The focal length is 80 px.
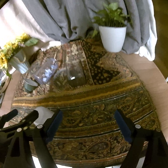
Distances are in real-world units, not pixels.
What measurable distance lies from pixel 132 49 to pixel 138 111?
0.313m

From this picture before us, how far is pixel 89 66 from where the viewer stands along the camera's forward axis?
343mm

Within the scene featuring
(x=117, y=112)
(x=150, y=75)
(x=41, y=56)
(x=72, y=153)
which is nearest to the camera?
(x=117, y=112)

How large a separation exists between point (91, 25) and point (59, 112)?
47.2 cm

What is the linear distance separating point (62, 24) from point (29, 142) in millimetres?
596

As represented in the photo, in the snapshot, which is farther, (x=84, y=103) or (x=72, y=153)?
(x=84, y=103)

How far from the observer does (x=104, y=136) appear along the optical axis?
0.175 metres

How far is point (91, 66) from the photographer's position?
0.342m

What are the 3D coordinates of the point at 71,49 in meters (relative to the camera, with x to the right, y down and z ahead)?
(-0.080, -0.224, 0.477)

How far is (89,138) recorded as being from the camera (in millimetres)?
179

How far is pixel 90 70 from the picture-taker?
0.326 metres

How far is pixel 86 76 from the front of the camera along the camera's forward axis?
0.310m

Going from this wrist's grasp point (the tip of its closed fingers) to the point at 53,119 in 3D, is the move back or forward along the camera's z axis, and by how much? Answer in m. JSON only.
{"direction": "back", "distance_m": 0.044}

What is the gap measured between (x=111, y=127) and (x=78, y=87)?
6.92 inches

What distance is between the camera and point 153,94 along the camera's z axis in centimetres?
20.8

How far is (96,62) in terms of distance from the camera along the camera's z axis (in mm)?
350

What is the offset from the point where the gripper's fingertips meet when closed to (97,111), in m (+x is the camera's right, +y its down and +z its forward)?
(0.032, 0.035, 0.097)

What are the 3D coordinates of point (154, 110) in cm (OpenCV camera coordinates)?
(23.3, 8.4, 17.4)

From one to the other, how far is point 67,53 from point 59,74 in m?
0.169

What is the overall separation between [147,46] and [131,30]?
5.51 inches

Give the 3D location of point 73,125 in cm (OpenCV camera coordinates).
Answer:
(-3.3, 12.0, 21.0)

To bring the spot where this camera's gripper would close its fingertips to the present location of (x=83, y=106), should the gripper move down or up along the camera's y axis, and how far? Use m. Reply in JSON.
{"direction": "down", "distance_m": 0.025}

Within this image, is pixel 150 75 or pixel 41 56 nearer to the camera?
pixel 150 75

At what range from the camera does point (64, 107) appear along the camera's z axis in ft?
0.815

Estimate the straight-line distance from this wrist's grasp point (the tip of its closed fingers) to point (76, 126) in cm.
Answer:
11.6

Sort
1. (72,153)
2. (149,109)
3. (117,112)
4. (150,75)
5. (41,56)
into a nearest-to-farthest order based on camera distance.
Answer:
(117,112) → (72,153) → (149,109) → (150,75) → (41,56)
